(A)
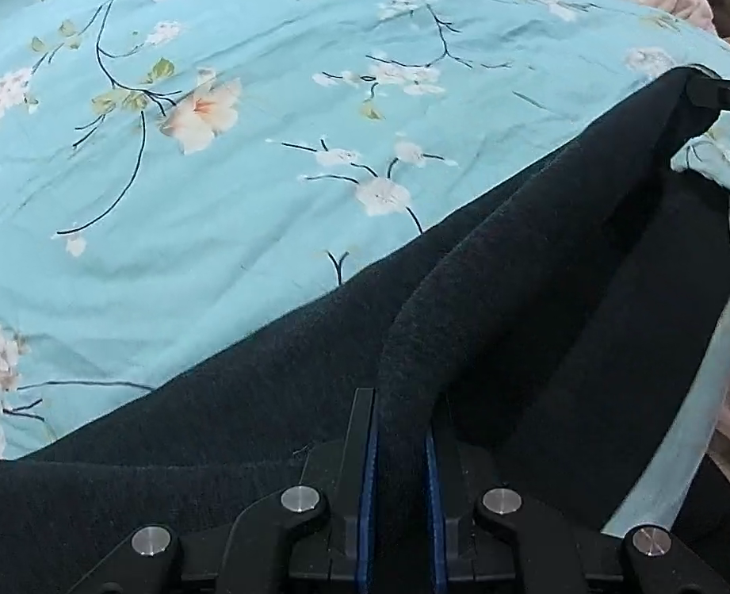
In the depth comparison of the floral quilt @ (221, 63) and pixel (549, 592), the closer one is pixel (549, 592).
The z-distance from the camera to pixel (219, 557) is 70 mm.
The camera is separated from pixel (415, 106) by 311 mm.
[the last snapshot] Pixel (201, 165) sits 271 mm from the camera.
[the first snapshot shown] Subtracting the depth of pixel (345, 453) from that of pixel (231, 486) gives 41 mm.
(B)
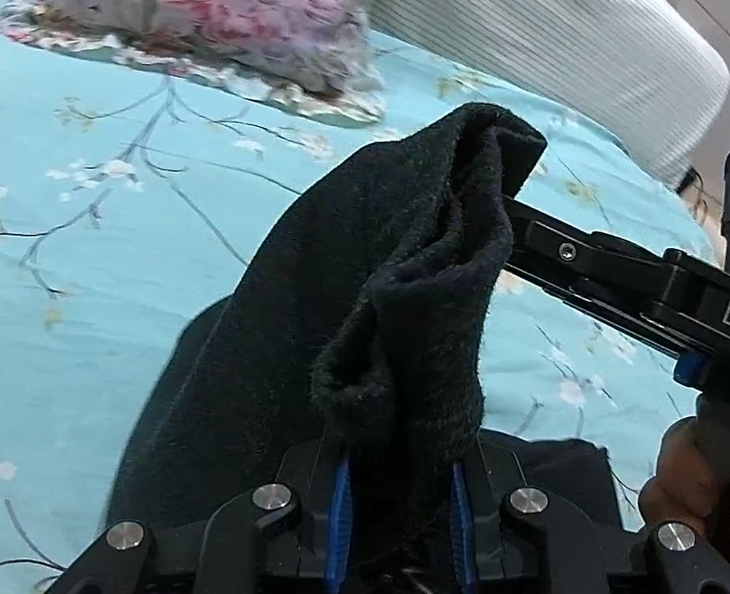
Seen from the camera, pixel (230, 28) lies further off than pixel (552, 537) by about 383 mm.
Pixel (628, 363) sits 449 mm from the camera.
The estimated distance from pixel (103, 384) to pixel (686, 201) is 1263 mm.
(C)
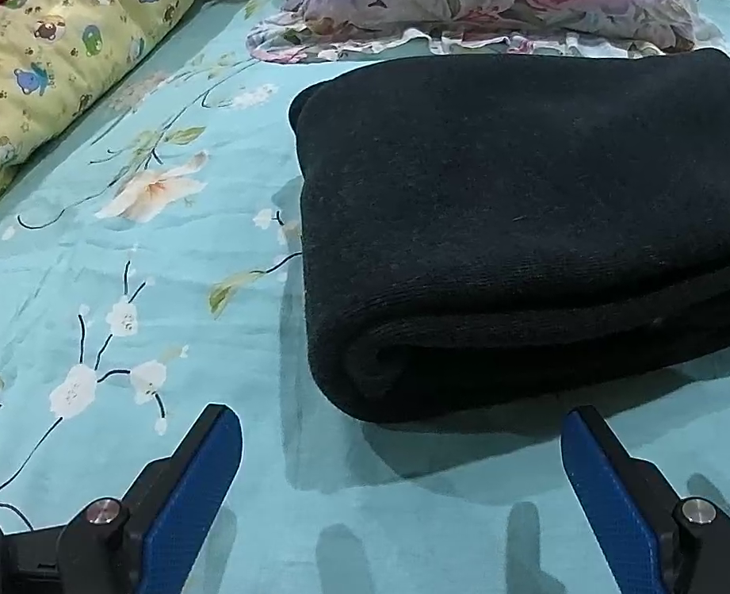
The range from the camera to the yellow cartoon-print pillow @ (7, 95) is 292 mm.
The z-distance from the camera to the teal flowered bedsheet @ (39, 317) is 212 mm.
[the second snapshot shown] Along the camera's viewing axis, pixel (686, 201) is 1023 mm out.
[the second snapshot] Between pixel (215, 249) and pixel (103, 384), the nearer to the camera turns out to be pixel (103, 384).
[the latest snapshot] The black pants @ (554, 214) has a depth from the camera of 135 mm.
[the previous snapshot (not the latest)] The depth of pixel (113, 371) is 261 mm.
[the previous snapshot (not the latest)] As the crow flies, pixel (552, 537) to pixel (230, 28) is 529 mm.
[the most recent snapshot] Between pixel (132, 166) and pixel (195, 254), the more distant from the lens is pixel (132, 166).
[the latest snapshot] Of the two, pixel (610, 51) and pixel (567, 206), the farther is pixel (610, 51).
